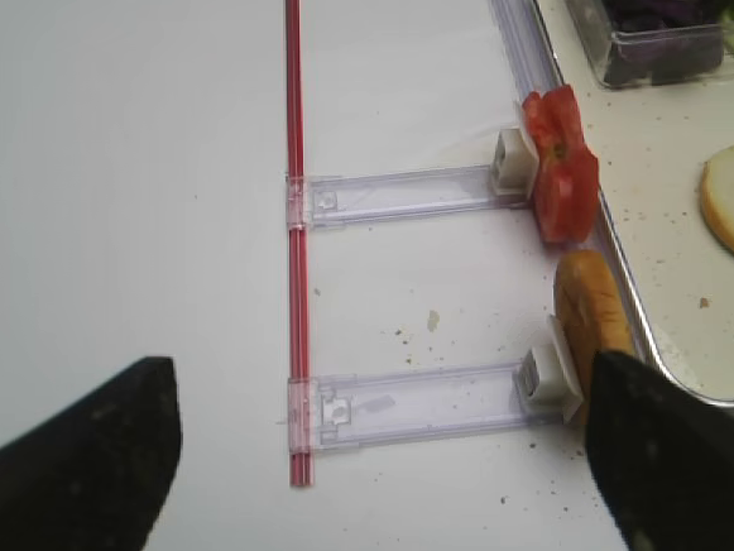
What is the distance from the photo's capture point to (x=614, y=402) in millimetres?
107

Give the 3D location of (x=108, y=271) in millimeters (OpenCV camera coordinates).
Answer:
(-159, -3, 386)

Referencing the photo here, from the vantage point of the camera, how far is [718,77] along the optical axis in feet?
1.409

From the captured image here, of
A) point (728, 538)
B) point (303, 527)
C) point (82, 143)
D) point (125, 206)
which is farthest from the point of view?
point (82, 143)

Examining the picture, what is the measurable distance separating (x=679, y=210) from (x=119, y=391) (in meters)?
0.366

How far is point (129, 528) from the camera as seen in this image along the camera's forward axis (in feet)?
0.333

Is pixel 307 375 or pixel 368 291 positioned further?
pixel 368 291

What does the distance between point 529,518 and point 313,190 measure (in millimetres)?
231

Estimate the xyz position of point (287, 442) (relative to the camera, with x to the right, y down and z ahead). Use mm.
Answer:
(-41, 87, 327)

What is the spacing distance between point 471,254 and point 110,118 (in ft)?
0.913

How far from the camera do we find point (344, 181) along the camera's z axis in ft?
1.338

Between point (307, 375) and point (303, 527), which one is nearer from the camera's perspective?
point (303, 527)

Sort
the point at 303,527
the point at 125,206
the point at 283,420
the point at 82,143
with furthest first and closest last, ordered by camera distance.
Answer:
the point at 82,143 → the point at 125,206 → the point at 283,420 → the point at 303,527

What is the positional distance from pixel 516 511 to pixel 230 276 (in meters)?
0.206

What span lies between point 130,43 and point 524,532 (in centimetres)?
44.2

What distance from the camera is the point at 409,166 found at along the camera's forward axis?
41.1cm

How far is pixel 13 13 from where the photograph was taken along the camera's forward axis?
0.515 meters

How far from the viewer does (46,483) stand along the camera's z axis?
77mm

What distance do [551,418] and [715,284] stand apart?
0.128m

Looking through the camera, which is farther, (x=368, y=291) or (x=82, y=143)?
(x=82, y=143)

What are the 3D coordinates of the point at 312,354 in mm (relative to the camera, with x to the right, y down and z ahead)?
(-30, 44, 350)

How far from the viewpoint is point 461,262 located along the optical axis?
0.373 meters

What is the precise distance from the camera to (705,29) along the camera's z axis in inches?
16.18
